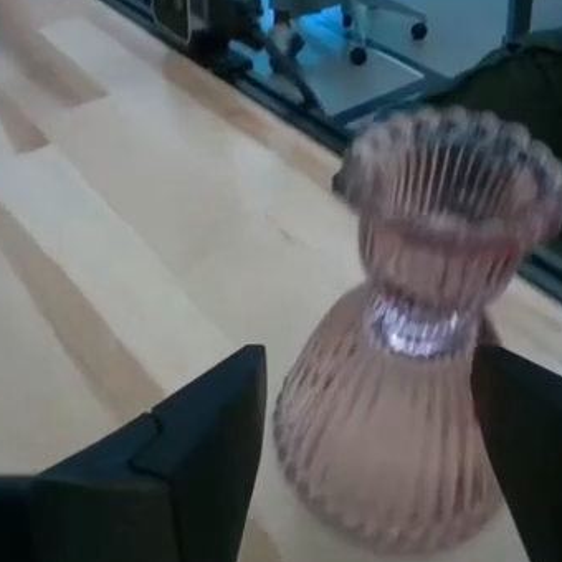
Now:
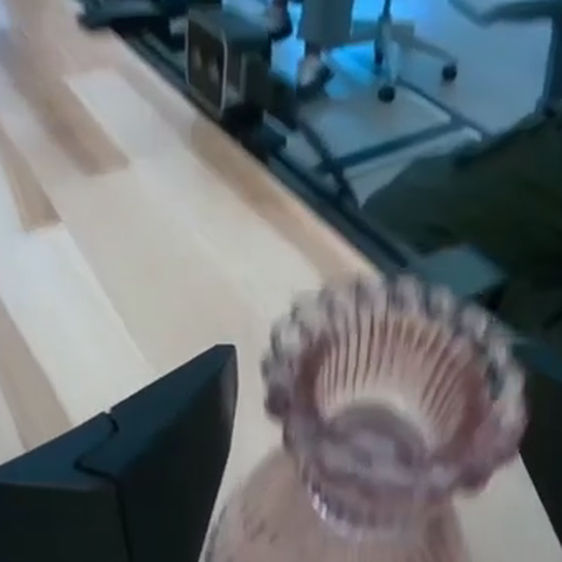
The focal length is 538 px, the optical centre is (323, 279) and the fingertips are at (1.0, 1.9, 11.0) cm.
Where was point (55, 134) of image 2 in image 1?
[33, 74]
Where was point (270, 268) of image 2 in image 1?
[252, 171]
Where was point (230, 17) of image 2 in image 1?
out of view
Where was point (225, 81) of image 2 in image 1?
[189, 11]
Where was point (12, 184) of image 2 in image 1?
out of view
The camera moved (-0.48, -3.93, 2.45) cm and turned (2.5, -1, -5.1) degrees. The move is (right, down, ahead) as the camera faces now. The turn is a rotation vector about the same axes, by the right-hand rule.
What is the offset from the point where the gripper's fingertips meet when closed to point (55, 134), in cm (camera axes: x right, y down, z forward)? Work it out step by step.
In image 1: (33, 74)
Lens distortion: small
Corrected for the turn = (33, 74) rotated by (-2.5, 1, 5.1) degrees = (67, 78)
Shift in y = 78 − 134 = -56 px
Pixels from centre = 78 − 279 = -201 px
Depth = (focal length × move down − pixels from centre × move ahead) / shift = (538 × (-3.93) − (-201) × 2.45) / (-56) = (-2114.34 − (-492.45)) / (-56) = -1621.89 / (-56) = 29.0 cm
Right of the camera ≈ -14.7 cm
Down from the camera ≈ -7.9 cm
Offset = (right, down, depth) − fingertips = (-14.7, -7.9, 29.0) − (1.0, 1.9, 11.0) = (-15.7, -9.8, 18.0) cm
Between the fingers? no
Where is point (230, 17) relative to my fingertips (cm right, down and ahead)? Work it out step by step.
In image 1: out of view, so can't triangulate
Depth ≈ 27.7 cm
Right of the camera = (x − centre x) × depth / focal length = (230 − 323) × 27.7 / 538 = -4.8 cm
Down from the camera = (y − centre y) × depth / focal length = (17 − 279) × 27.7 / 538 = -13.5 cm
Offset = (right, down, depth) − fingertips = (-4.8, -13.5, 27.7) − (1.0, 1.9, 11.0) = (-5.8, -15.4, 16.7) cm
Between the fingers? no
